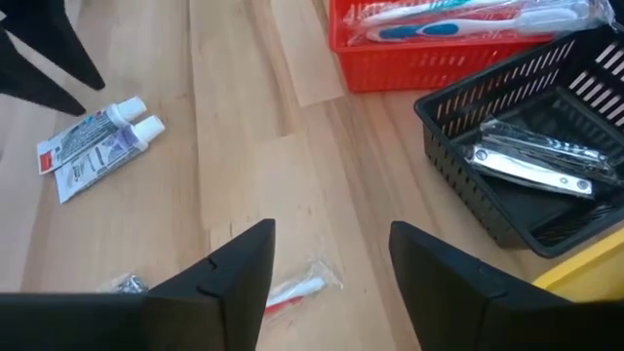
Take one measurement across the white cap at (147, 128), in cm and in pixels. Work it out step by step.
Real span ≈ 2.3 cm
Endpoints: (137, 137), (159, 119)
Span in pixels = sqrt((159 - 137)^2 + (137 - 119)^2) = 28 px
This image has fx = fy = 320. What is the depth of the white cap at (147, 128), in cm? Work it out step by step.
Distance from the camera = focal length * real span / span in pixels = 320 * 2.3 / 28 = 26.3 cm
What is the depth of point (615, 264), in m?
0.189
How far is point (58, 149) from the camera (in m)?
0.277
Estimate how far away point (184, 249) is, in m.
0.229
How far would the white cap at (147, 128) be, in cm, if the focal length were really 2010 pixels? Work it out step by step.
Distance from the camera = focal length * real span / span in pixels = 2010 * 2.3 / 28 = 165.1 cm
